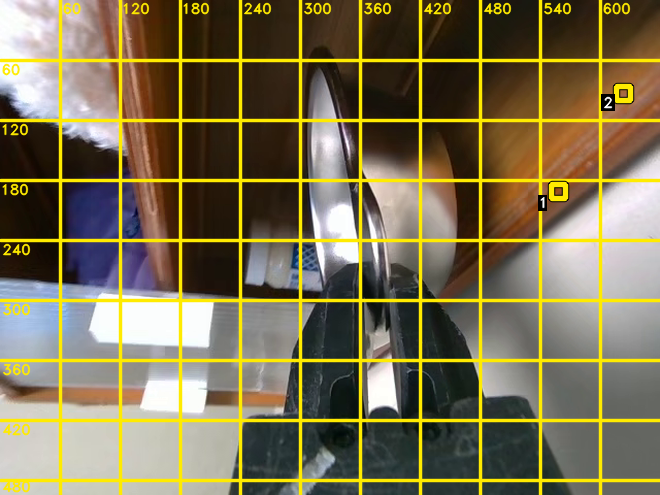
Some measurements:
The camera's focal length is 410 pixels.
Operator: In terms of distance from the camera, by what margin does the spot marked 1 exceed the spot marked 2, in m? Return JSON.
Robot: {"answer_m": 0.027}
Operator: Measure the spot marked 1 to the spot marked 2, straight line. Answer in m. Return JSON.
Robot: {"answer_m": 0.037}
